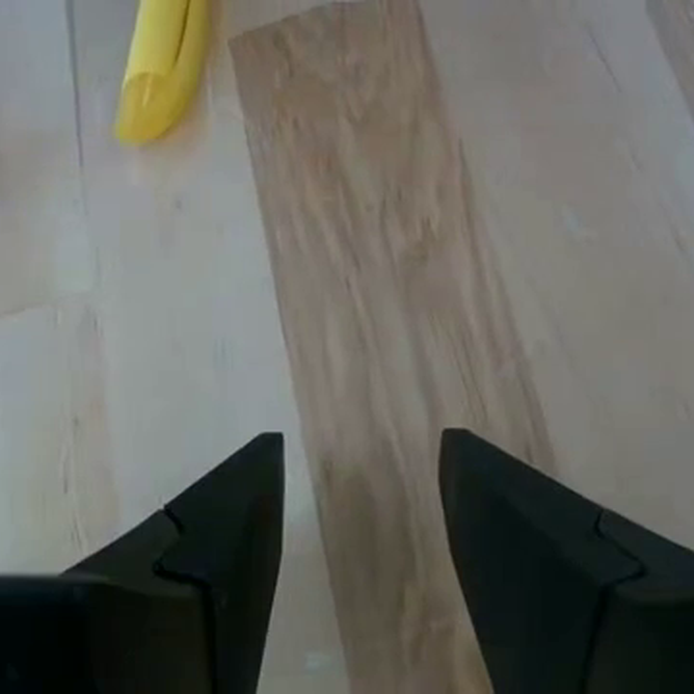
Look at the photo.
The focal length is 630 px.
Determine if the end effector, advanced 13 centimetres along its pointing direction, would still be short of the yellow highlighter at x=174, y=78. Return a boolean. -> False
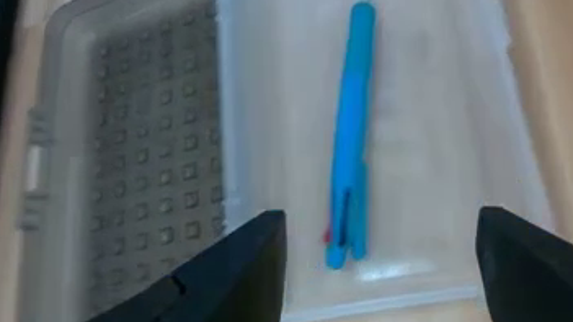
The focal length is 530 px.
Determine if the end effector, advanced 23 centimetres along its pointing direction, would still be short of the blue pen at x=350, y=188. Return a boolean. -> False
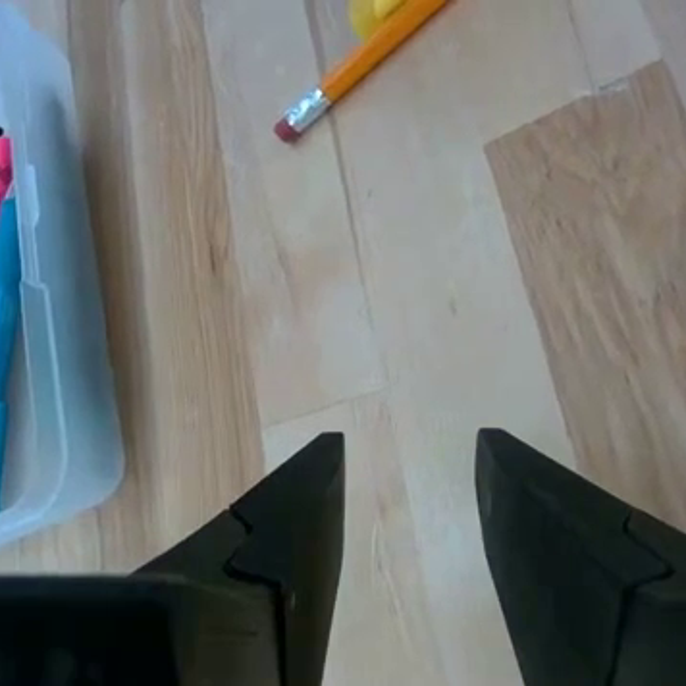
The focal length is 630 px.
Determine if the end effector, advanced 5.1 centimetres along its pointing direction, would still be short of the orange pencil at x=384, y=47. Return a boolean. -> True
